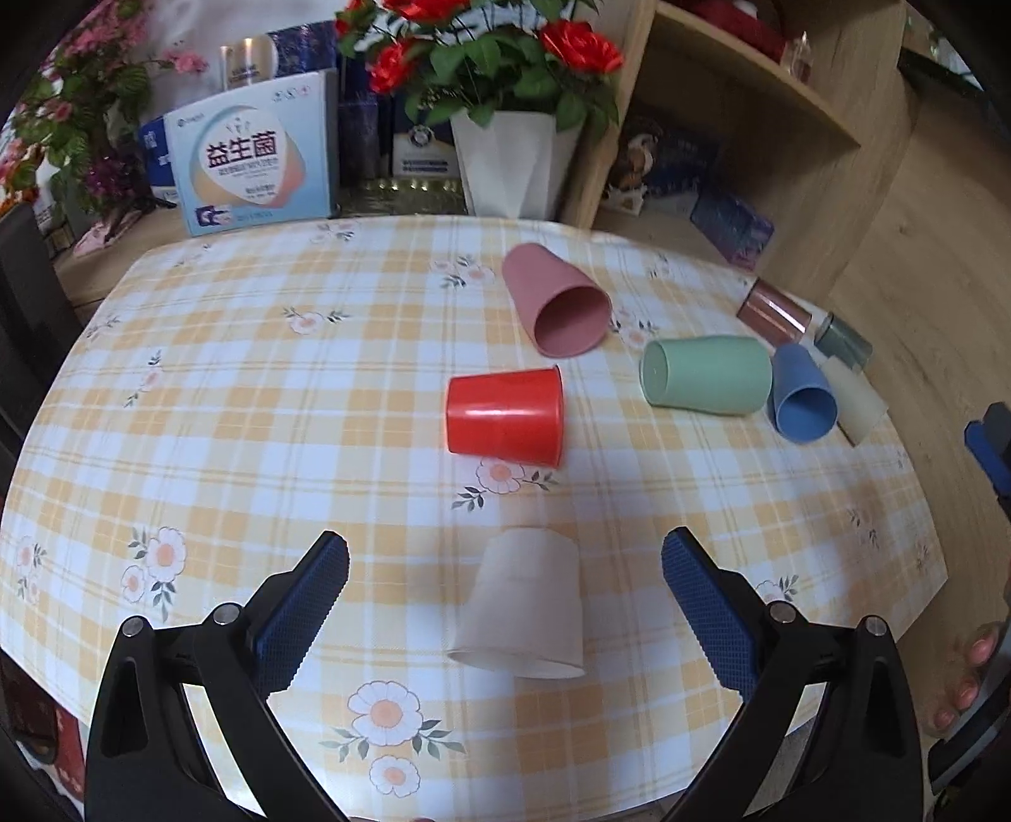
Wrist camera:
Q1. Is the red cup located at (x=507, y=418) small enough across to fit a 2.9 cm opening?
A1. no

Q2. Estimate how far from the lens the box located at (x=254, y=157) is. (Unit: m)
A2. 0.371 m

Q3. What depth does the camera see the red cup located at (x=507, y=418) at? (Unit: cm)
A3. 21.6 cm

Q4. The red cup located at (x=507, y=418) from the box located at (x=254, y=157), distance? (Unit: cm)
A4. 53.6 cm

